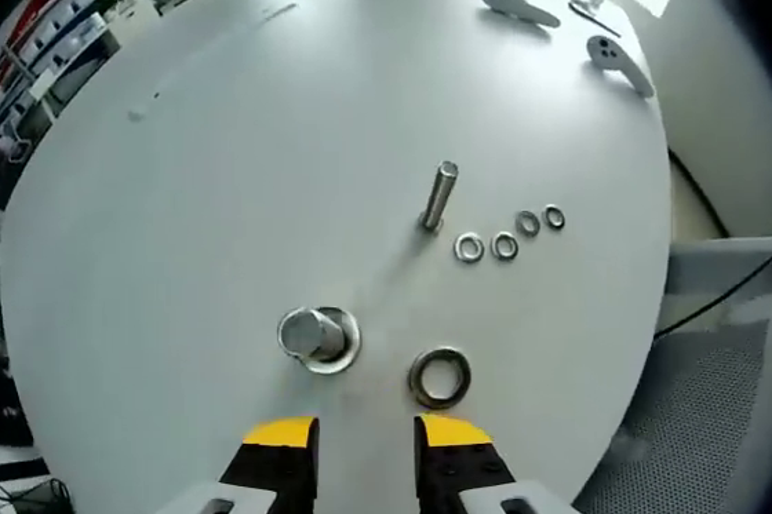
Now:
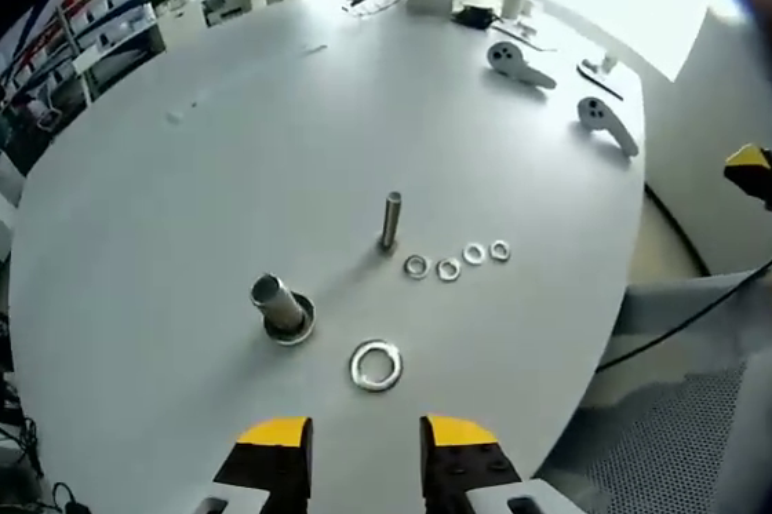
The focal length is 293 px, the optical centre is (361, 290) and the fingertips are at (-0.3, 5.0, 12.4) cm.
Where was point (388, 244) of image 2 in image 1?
[432, 224]
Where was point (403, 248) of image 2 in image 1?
[448, 226]
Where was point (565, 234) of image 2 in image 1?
[609, 190]
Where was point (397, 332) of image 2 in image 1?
[459, 331]
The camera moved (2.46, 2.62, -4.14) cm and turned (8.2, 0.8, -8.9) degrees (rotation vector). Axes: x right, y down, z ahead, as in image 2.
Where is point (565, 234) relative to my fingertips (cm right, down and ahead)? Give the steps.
In image 1: (609, 190)
Lens distortion: too large to triangulate
Estimated depth ≈ 23.4 cm
Right of the camera ≈ 20.1 cm
Down from the camera ≈ -5.4 cm
Offset = (right, down, depth) - fingertips = (20.1, -5.4, 23.4) - (-0.3, 5.0, 12.4) = (20.4, -10.4, 11.0) cm
If I closed now, would that point be between the fingertips? no
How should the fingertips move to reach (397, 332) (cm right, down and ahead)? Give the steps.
In image 1: (459, 331)
Lens distortion: small
With the camera's turn undone = (459, 331) rotated by (-8.2, -0.8, 8.9) degrees = (447, 390)
Disparity in y = 390 - 332 = 58 px
Pixels from centre = 390 - 290 = 100 px
Depth = (focal length × move down - pixels from centre × move ahead) / disparity = (293 × 2.62 - 100 × (-4.14)) / 58 = (767.66 - (-414)) / 58 = 1181.66 / 58 = 20.4 cm
Right of the camera = (x - centre x) × depth / focal length = (397 - 361) × 20.4 / 293 = 2.5 cm
Down from the camera = (y - centre y) × depth / focal length = (332 - 290) × 20.4 / 293 = 2.9 cm
Offset = (right, down, depth) - fingertips = (2.5, 2.9, 20.4) - (-0.3, 5.0, 12.4) = (2.8, -2.1, 8.0) cm
If I closed now, would that point be between the fingertips? no
